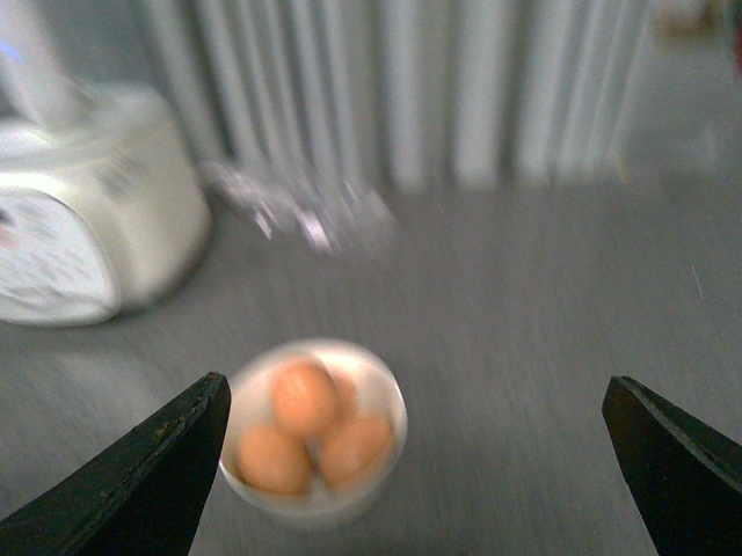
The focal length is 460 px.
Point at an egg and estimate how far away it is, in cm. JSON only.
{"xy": [274, 462], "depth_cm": 26.8}
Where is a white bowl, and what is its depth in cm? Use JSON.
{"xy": [326, 509], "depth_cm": 25.0}
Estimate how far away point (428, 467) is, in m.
0.305
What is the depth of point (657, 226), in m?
0.532
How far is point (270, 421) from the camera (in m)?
0.319
